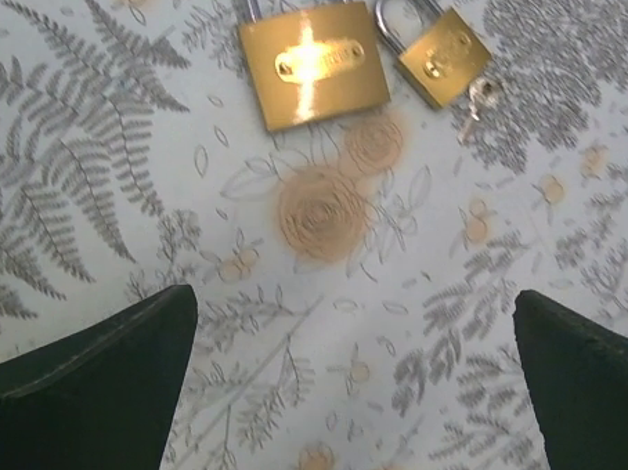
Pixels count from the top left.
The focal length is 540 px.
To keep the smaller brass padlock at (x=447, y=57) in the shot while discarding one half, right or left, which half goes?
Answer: left
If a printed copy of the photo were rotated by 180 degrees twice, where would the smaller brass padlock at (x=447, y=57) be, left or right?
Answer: right
